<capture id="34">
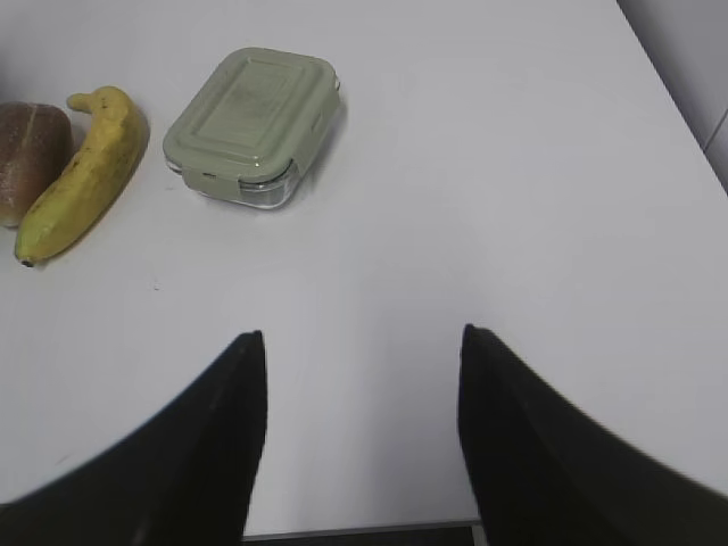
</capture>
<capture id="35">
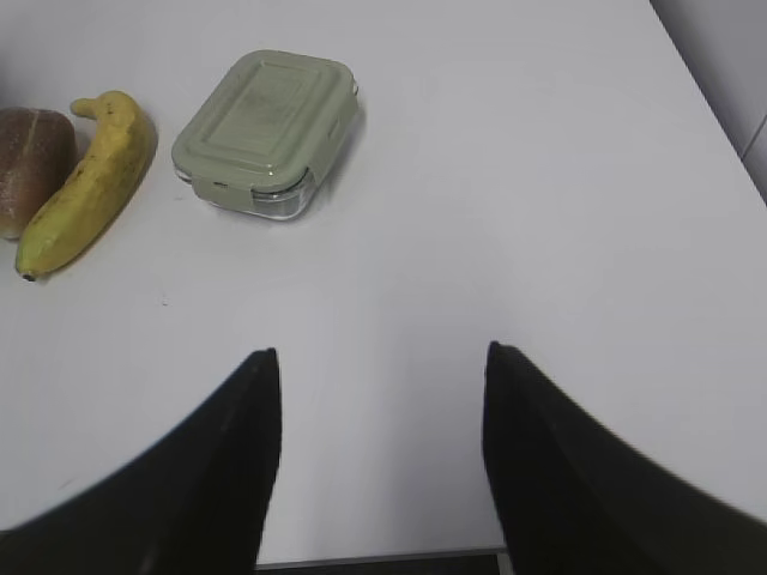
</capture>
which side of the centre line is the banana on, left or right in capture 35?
left
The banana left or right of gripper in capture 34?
left
